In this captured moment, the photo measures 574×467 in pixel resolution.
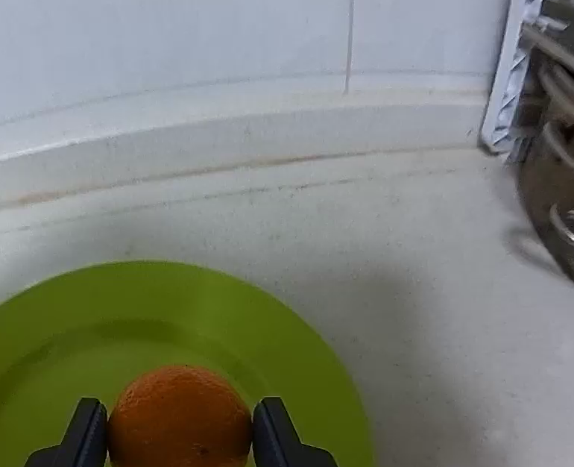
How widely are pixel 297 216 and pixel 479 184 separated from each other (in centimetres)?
15.7

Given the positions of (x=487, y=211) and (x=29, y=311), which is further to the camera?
(x=487, y=211)

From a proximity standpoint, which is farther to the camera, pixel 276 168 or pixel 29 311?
pixel 276 168

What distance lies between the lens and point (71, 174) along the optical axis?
0.300 m

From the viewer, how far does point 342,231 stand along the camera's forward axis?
0.967ft

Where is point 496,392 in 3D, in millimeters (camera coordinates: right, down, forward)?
(115, 78, 217)

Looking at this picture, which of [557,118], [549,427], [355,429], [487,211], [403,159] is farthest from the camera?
[403,159]

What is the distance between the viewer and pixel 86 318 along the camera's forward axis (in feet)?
0.713

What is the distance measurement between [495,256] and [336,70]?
16.9 cm

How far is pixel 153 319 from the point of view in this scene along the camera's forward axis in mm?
222

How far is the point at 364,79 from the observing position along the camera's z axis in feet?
1.083

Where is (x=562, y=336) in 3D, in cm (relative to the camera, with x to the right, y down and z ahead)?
(17.6, 5.6, 24.4)

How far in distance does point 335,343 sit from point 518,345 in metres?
0.112

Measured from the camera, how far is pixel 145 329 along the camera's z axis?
0.724ft

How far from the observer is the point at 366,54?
1.040 ft

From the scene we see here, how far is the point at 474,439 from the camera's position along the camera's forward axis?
0.198 meters

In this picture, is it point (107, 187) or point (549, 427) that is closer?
point (549, 427)

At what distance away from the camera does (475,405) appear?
211 millimetres

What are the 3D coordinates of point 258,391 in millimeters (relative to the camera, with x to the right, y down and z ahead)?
(-12, 72, 201)

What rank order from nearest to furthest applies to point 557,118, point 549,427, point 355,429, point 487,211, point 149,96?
point 355,429 < point 549,427 < point 557,118 < point 149,96 < point 487,211

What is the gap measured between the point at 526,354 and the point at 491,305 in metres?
0.038

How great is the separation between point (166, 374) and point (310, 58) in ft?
0.849

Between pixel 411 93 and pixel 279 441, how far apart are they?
1.007 ft
